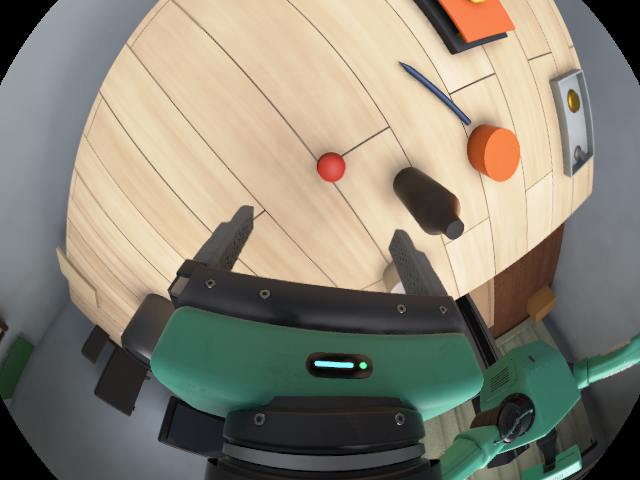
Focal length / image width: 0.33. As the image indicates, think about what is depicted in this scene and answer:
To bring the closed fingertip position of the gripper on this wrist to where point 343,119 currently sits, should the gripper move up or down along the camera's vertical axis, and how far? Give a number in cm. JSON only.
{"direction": "up", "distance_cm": 16.2}

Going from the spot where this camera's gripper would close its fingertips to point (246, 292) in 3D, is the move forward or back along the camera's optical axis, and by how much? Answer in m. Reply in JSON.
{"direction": "back", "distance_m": 0.095}

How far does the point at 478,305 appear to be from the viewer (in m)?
1.660

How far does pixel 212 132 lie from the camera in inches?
10.91

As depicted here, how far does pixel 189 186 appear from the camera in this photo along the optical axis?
0.325 metres

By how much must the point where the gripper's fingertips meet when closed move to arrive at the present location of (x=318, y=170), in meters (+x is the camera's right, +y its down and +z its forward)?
(-0.006, -0.089, 0.128)

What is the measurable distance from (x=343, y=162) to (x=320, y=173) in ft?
0.131

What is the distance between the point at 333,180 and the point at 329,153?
0.041 m

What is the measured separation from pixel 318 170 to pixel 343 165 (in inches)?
1.42

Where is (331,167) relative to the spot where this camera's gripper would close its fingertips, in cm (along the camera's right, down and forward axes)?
(1.2, -9.2, 12.2)

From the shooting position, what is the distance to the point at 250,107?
26.0cm

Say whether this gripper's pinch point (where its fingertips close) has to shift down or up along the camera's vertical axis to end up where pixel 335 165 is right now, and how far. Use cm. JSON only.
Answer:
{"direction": "up", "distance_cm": 9.4}

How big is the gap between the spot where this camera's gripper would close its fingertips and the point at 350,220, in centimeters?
20.3

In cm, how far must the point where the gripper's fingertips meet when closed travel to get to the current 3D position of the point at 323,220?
19.8

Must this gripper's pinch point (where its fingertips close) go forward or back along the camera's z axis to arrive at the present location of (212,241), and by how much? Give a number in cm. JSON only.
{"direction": "back", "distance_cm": 5.5}

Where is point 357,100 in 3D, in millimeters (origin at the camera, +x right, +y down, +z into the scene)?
(53, -196, 255)

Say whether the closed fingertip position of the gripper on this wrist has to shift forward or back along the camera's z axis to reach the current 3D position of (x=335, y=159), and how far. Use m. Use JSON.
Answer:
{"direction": "forward", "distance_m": 0.117}

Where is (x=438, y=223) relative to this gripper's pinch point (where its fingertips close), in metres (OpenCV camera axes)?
(0.127, -0.009, 0.047)

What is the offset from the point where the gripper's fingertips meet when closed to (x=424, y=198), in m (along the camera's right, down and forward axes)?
(0.117, -0.039, 0.060)

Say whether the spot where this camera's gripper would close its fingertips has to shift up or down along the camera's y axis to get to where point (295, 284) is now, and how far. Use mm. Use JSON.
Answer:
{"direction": "down", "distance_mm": 26}
